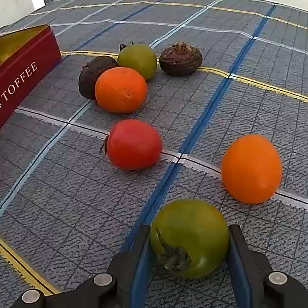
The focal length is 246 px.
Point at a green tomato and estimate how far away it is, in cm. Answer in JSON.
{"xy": [190, 236], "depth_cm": 9.7}
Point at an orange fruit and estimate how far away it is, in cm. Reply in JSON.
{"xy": [251, 168], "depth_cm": 12.2}
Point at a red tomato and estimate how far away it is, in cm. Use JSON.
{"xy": [134, 143], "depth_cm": 13.8}
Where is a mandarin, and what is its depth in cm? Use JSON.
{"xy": [121, 89], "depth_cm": 16.7}
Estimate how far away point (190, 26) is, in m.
0.298
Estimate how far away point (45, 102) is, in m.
0.207
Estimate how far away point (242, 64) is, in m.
0.230
